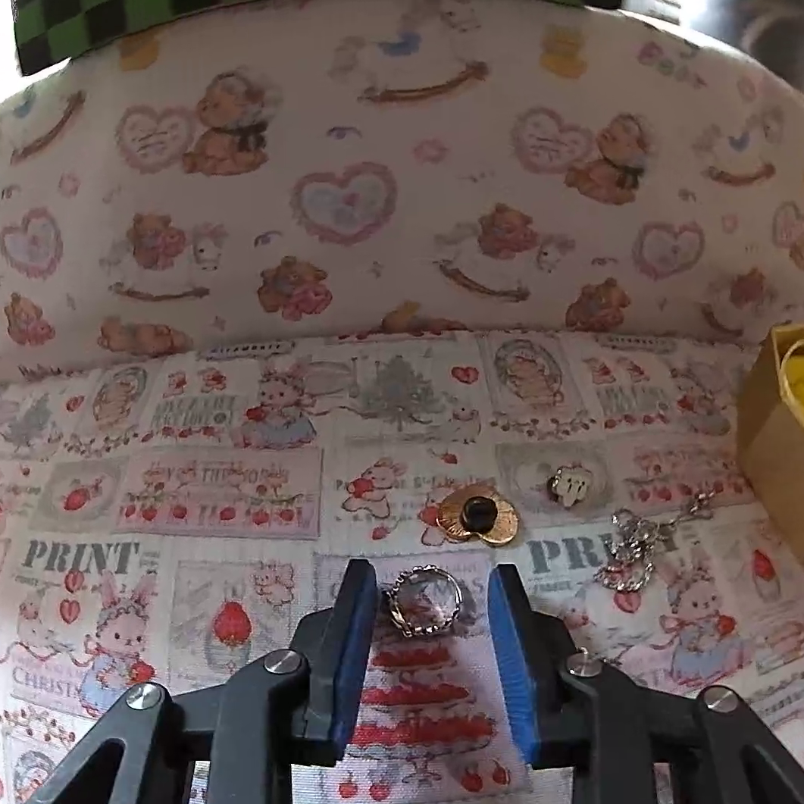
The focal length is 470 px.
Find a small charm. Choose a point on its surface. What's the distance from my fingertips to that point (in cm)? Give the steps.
Where the fingertips would meet: pixel (426, 577), depth ~ 13.1 cm
Small charm: pixel (473, 512), depth ~ 13.9 cm
Forward = object depth - fingertip depth = 13.9 - 13.1 = 0.8 cm
Right of the fingertips ~ 1.4 cm
Down from the fingertips ~ -1.8 cm
Distance = sqrt(forward**2 + right**2 + down**2) = sqrt(0.8**2 + 1.4**2 + (-1.8)**2) = 2.4 cm
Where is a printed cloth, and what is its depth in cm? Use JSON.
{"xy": [86, 536], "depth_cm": 12.6}
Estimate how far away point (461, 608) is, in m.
0.12
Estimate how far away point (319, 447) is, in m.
0.15
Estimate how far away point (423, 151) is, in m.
0.13
